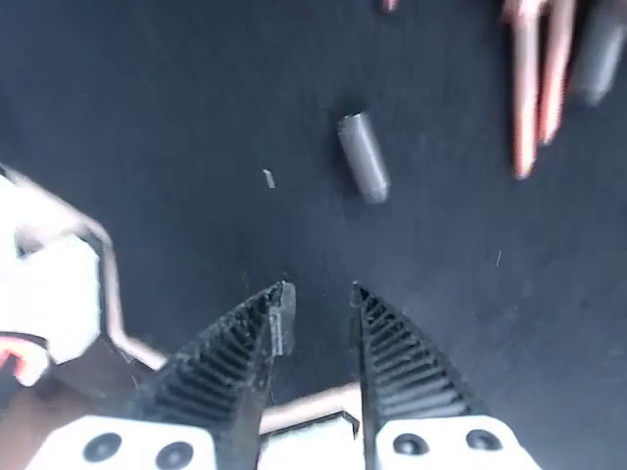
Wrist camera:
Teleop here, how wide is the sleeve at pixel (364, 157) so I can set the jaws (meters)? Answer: 0.017 m
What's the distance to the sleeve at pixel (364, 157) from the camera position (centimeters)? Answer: 21.6 cm
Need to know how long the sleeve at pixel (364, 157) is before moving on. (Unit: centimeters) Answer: 4.7 cm
